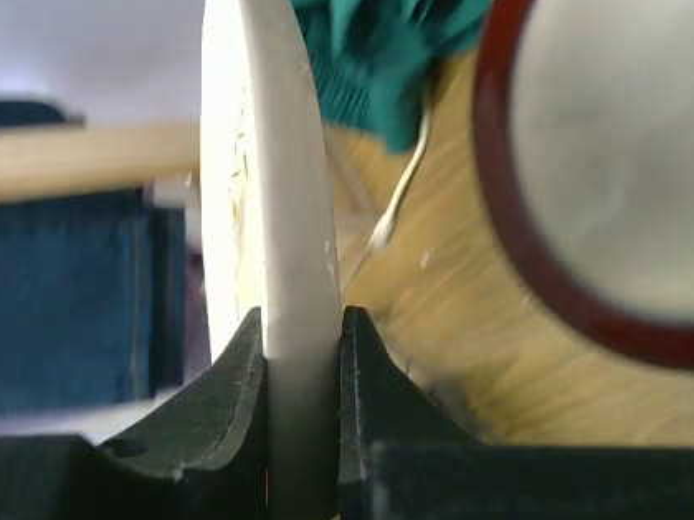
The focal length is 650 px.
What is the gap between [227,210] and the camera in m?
0.25

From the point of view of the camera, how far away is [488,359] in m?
0.41

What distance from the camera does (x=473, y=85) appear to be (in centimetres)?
32.3

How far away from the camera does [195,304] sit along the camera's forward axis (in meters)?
0.58

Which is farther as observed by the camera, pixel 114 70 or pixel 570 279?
pixel 114 70

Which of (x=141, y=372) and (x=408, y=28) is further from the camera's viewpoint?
(x=141, y=372)

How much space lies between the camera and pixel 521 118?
0.31 m

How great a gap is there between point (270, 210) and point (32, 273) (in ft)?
1.47

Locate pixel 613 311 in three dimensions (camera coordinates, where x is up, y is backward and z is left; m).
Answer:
(-0.021, -0.268, -0.109)

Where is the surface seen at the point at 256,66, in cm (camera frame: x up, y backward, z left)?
(3.6, -11.8, 1.7)

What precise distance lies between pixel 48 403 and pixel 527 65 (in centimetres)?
41.5

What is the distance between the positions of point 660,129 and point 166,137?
0.36 meters

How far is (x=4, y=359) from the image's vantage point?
48.2 centimetres

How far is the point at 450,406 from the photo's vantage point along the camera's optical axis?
0.45m

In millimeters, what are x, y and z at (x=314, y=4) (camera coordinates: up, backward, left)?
(162, -403, 20)

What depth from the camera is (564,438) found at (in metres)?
0.36

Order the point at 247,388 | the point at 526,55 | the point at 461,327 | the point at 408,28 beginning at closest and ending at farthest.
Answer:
1. the point at 247,388
2. the point at 526,55
3. the point at 408,28
4. the point at 461,327

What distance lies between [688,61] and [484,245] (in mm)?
178

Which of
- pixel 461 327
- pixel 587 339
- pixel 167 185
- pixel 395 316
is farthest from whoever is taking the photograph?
pixel 167 185

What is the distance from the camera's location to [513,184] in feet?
1.04

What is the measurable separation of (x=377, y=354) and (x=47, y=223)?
46.8cm

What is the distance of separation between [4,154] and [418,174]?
28.4 centimetres
